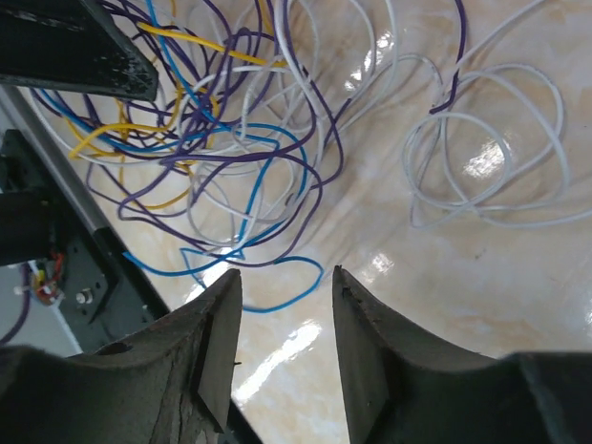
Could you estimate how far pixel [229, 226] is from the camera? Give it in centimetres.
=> 23.7 cm
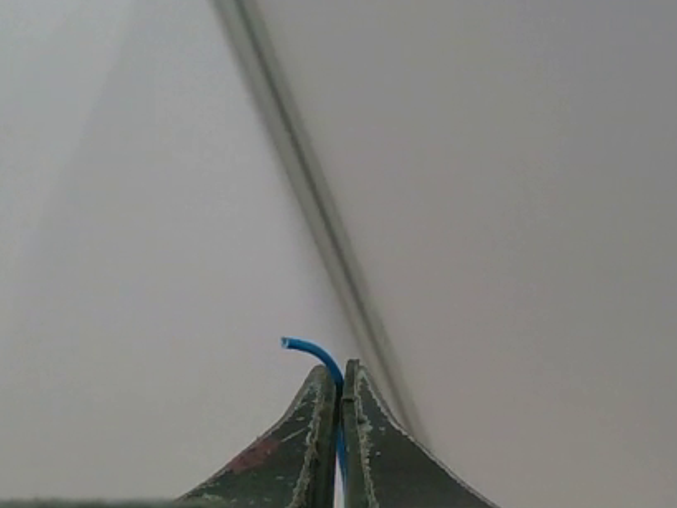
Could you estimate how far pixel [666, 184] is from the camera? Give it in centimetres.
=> 42.0 cm
